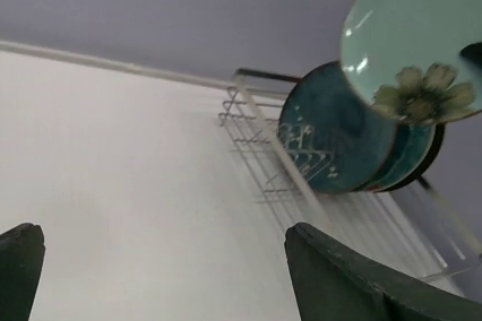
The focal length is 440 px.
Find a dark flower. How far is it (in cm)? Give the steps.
Pixel: (421, 98)
Endpoints: (423, 76), (423, 122)
Size in pixels = 122 − 76 = 46 px
Physical size ≈ 5.2 cm
Distance = focal length × physical size / size in pixels = 440 × 5.2 / 46 = 49.7 cm
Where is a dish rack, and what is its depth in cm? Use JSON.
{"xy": [368, 220], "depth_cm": 79.4}
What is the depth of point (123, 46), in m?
0.76
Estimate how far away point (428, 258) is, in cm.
80.1
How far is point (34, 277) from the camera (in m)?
0.14
